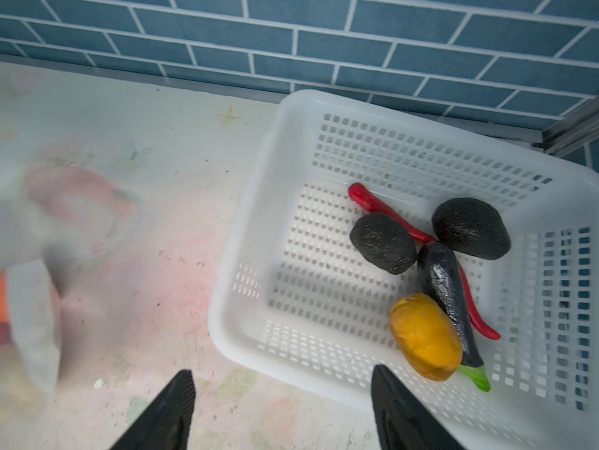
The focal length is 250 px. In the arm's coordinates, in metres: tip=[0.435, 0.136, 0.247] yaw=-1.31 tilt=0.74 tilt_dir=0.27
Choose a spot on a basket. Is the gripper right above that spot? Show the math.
Basket: at (244, 280)
Going straight down, the gripper lands at: (277, 337)
Gap right in the picture ≈ -0.034 m
Gap up in the picture ≈ 0.052 m
Picture right, in the arm's axes = (cos(yaw), sin(yaw)) = (cos(-1.31), sin(-1.31)) = (0.258, -0.966)
Picture up, in the arm's axes = (-sin(yaw), cos(yaw)) = (0.966, 0.258)
Move = gap right × picture right + gap up × picture up = -0.034 × (0.258, -0.966) + 0.052 × (0.966, 0.258) = (0.041, 0.046) m
New position = tip + move = (0.435, 0.136) + (0.041, 0.046) = (0.476, 0.182) m
Length of the move = √(0.041² + 0.046²) = 0.062 m
Lined up (within 0.02 m)? 0.062 ≥ 0.02, so no
